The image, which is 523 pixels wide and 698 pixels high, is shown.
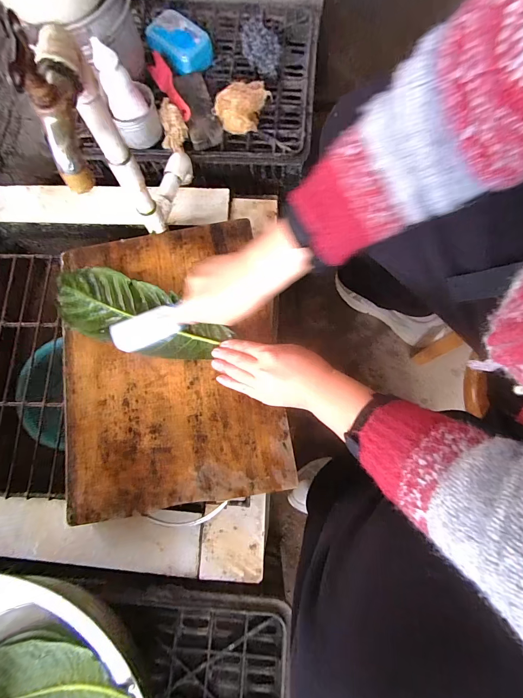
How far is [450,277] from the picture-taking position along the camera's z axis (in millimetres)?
379

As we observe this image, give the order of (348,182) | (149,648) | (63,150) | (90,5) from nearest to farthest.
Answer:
(63,150) < (348,182) < (149,648) < (90,5)

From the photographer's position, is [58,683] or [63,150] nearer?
[63,150]

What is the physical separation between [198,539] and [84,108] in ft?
1.64

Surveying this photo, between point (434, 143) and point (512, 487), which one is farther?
point (434, 143)

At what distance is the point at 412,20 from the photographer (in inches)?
44.39

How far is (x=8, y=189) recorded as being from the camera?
546 mm

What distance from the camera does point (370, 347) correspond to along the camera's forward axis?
2.476 feet

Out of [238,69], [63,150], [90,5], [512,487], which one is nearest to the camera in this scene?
[512,487]

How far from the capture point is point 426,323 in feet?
2.12

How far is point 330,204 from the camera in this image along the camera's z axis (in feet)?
0.92

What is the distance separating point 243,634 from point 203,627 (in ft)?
0.17

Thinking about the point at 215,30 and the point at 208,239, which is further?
the point at 215,30

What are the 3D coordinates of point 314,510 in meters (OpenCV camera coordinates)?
(0.085, 0.256, 0.500)

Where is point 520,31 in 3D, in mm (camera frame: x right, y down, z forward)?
(138, -169, 168)

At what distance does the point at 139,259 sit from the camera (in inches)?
18.94

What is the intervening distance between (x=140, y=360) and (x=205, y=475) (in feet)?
0.59

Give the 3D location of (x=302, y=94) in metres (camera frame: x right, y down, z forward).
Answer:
(0.075, -0.466, 0.578)

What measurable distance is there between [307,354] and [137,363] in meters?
0.24

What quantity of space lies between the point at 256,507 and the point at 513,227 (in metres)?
0.47

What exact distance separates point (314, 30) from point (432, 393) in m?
0.77

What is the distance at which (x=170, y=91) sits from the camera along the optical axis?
0.55 meters

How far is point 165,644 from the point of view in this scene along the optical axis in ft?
1.26
